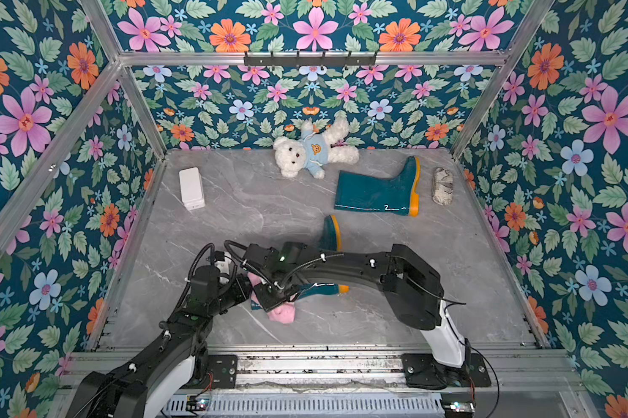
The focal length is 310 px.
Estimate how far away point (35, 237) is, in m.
0.68
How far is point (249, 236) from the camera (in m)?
0.99
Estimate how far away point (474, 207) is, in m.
1.12
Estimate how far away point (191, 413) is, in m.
0.71
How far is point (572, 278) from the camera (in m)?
0.77
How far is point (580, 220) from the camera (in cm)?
74.5
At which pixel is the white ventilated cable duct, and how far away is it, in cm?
(330, 405), 71.2 cm
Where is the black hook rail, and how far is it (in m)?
(341, 58), 0.943 m
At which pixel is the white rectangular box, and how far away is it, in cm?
(190, 189), 105.4 cm
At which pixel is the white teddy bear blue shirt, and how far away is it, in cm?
(314, 149), 111.5 cm
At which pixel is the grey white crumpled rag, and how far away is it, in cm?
(442, 190), 106.5 cm
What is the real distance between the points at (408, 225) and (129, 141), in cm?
98.5
